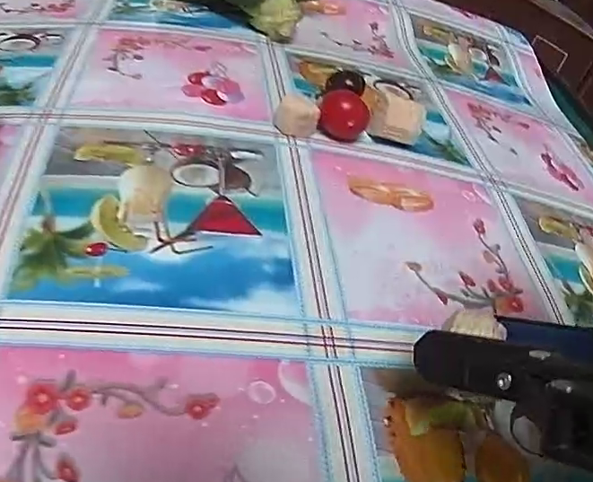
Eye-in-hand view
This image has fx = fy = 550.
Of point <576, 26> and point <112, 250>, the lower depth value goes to point <112, 250>.
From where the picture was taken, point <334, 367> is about 21.5 centimeters away.
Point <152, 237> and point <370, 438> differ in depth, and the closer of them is point <370, 438>.
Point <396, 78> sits 45.3 centimeters from the camera.
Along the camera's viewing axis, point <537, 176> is 40.4 centimeters out.
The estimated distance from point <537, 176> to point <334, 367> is 27.8 centimeters.
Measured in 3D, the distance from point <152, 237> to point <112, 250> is 1.9 centimeters.
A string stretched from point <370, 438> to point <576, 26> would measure 146.7 centimeters.
